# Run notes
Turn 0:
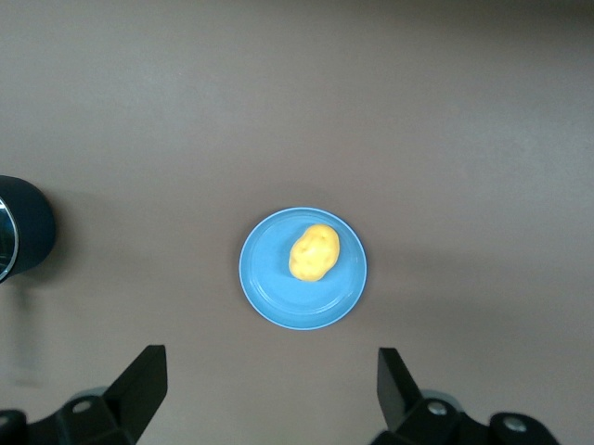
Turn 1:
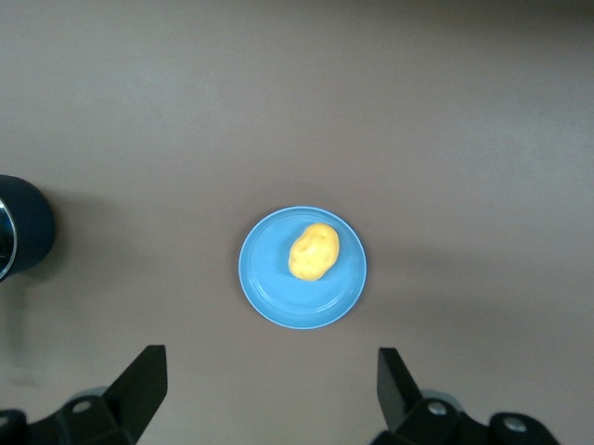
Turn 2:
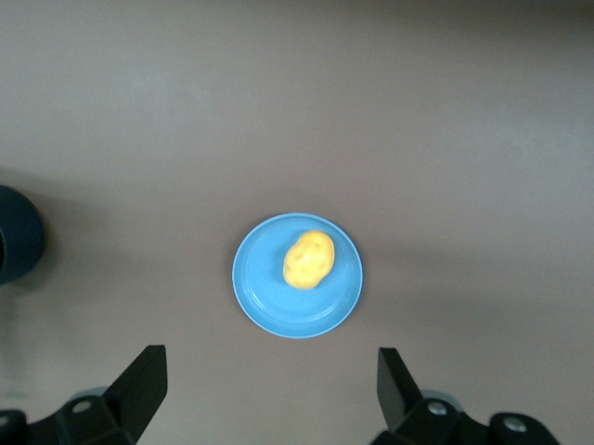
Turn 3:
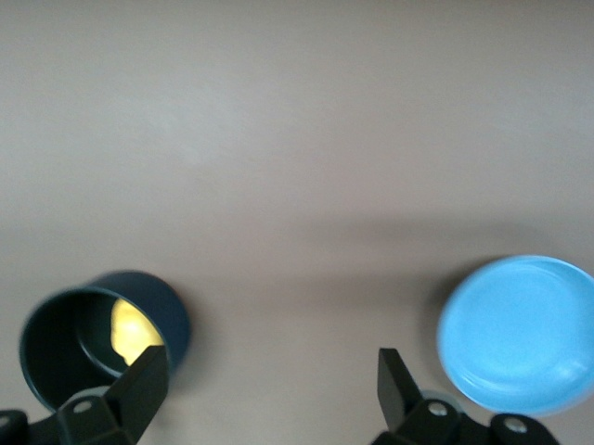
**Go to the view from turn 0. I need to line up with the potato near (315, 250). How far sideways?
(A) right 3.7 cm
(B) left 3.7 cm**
(A)

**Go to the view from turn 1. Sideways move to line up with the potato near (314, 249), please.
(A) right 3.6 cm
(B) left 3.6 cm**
(A)

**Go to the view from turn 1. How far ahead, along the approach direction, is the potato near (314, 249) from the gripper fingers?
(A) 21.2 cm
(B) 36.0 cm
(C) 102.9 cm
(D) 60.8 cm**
(B)

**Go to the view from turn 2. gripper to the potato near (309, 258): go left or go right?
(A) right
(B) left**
(A)

